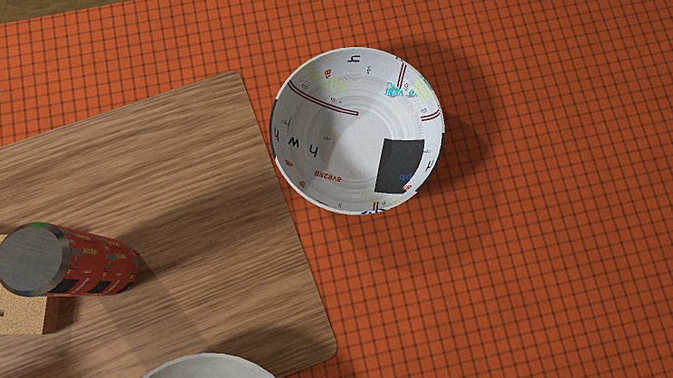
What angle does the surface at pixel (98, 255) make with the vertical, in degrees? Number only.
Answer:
0
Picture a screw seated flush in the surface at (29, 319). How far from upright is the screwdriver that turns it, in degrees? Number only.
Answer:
0
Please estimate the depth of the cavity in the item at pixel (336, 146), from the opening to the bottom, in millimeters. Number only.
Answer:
50
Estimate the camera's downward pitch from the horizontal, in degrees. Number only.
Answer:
78
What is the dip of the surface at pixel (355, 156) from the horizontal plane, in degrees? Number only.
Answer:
0
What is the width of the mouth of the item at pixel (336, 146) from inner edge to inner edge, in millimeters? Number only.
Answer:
158
